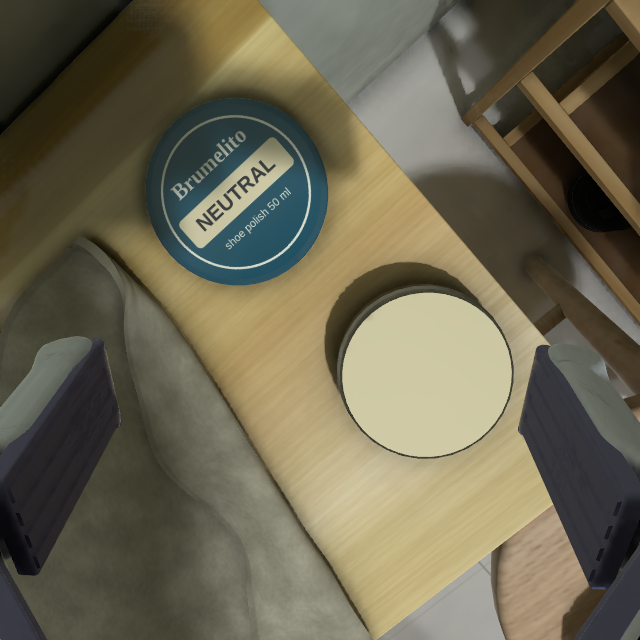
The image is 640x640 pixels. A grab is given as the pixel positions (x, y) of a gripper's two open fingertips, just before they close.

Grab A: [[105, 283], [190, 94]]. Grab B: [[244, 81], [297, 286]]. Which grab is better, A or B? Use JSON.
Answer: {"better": "B", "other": "slips"}

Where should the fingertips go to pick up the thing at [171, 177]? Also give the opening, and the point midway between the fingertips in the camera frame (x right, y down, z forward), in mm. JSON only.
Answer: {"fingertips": [[199, 289], [280, 95]], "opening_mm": 90, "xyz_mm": [-35, -54, 250]}

